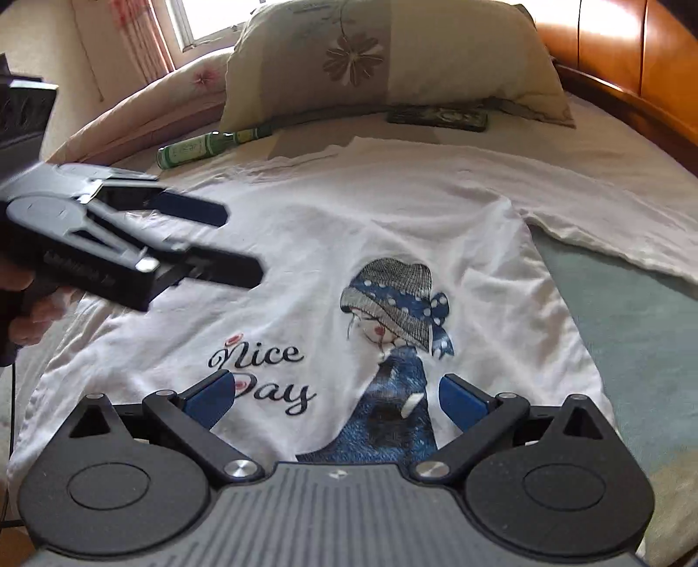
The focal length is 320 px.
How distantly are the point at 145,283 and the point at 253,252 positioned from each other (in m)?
0.176

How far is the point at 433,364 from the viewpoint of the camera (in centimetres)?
17.1

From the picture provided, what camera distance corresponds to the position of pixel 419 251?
230 mm

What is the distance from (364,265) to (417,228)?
0.058m

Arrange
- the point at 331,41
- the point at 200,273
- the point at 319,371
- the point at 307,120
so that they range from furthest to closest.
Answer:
1. the point at 307,120
2. the point at 331,41
3. the point at 319,371
4. the point at 200,273

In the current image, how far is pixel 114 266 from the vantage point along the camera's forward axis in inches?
3.65

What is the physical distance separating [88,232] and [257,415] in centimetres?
12.5

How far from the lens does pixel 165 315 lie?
242 millimetres

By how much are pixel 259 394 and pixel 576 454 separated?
0.522 ft

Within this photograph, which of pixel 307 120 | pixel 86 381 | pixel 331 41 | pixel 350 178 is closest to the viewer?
pixel 86 381

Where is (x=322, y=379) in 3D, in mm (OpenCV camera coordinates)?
(-9, 45, 178)

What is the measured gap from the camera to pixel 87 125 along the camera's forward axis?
0.783 m

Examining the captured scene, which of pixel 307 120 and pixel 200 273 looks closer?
pixel 200 273

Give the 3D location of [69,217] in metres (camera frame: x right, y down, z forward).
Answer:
(-0.113, -0.034, 0.099)

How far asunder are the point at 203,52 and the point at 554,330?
280.8 cm

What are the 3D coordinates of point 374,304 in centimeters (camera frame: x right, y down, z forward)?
(2.3, 0.3, 20.5)

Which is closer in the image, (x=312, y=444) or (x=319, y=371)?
(x=312, y=444)

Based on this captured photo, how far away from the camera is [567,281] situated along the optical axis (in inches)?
7.29

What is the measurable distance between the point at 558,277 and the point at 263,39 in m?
0.638

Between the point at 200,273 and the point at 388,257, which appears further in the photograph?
the point at 388,257

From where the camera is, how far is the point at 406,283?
211 millimetres

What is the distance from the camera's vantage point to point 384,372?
0.175 meters

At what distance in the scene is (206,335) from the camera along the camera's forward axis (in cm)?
21.7
